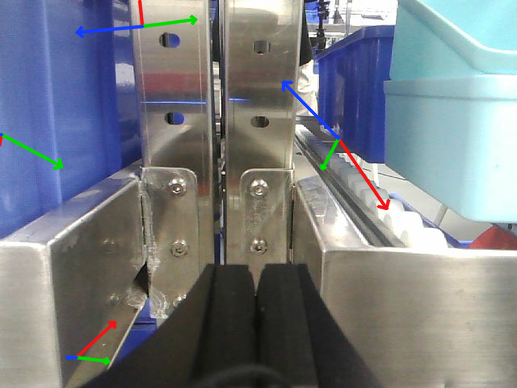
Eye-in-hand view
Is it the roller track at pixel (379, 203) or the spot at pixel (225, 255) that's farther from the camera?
the roller track at pixel (379, 203)
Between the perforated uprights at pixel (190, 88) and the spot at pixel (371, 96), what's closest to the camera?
the perforated uprights at pixel (190, 88)
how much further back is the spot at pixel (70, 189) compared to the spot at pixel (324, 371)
0.181 m
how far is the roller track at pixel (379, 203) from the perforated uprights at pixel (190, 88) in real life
0.230 m
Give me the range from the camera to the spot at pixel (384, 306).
0.170 m
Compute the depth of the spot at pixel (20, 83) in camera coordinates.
0.211 m
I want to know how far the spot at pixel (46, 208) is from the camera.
0.234 m
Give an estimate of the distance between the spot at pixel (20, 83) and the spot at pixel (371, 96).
0.389 m
